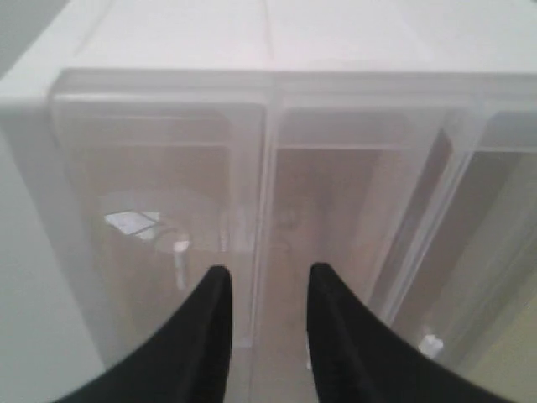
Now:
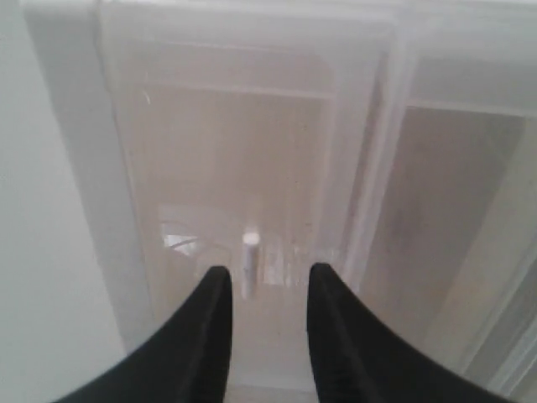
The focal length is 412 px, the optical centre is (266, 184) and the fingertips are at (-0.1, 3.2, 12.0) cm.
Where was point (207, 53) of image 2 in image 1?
[136, 122]
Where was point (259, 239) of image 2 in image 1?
[188, 243]
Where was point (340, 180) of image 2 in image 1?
[245, 198]
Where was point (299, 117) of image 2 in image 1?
[210, 158]
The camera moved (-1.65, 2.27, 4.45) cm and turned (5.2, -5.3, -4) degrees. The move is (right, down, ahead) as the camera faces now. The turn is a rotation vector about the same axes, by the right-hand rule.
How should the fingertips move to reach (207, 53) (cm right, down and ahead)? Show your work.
Match in image 1: (136, 122)
Lens distortion: small
Without the rotation = (136, 122) rotated by (-5.2, 5.3, 4) degrees = (181, 154)
Shift in y = 154 - 53 = 101 px
Pixels from centre = 154 - 184 = -30 px
Depth = (focal length × move down - pixels from centre × move ahead) / shift = (412 × 2.27 - (-30) × 4.45) / 101 = (935.24 - (-133.5)) / 101 = 1068.74 / 101 = 10.6 cm
Right of the camera = (x - centre x) × depth / focal length = (207 - 266) × 10.6 / 412 = -1.5 cm
Down from the camera = (y - centre y) × depth / focal length = (53 - 184) × 10.6 / 412 = -3.4 cm
From the fingertips = (right, down, depth) - fingertips = (-1.5, -3.4, 10.6) - (-0.1, 3.2, 12.0) = (-1.4, -6.6, -1.4) cm
Between the fingers? no
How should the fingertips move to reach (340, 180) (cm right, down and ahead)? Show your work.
Match in image 1: (245, 198)
Lens distortion: small
Without the rotation = (245, 198) rotated by (-5.2, 5.3, 4) degrees = (281, 235)
Shift in x = 281 - 340 = -59 px
Pixels from centre = 281 - 266 = 15 px
Depth = (focal length × move right - pixels from centre × move ahead) / shift = (412 × (-1.65) - 15 × 4.45) / (-59) = (-679.8 - 66.75) / (-59) = -746.55 / (-59) = 12.7 cm
Right of the camera = (x - centre x) × depth / focal length = (340 - 266) × 12.7 / 412 = 2.3 cm
Down from the camera = (y - centre y) × depth / focal length = (180 - 184) × 12.7 / 412 = -0.1 cm
From the fingertips = (right, down, depth) - fingertips = (2.3, -0.1, 12.7) - (-0.1, 3.2, 12.0) = (2.4, -3.3, 0.7) cm
Between the fingers? no
